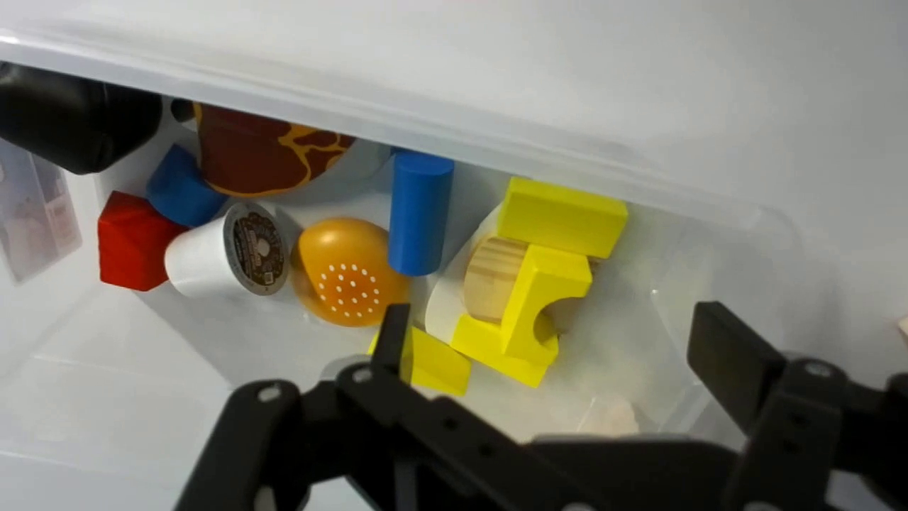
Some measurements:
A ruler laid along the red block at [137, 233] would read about 4.6 centimeters.
